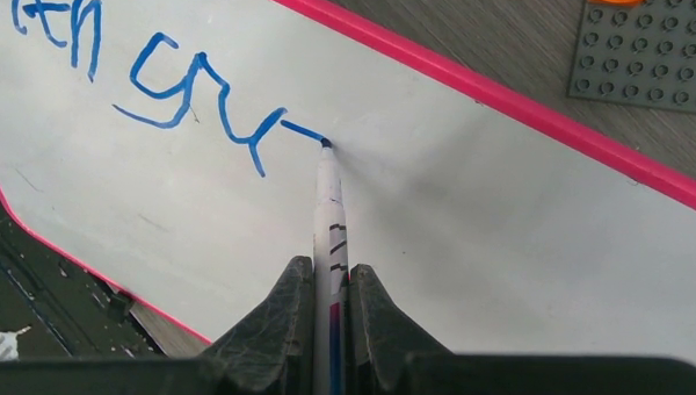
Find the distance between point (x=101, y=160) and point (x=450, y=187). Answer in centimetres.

~19.7 cm

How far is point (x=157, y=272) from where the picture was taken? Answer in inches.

~13.2 in

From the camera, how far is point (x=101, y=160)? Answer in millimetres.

~271 mm

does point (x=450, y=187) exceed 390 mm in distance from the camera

No

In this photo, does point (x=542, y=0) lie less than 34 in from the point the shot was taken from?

Yes

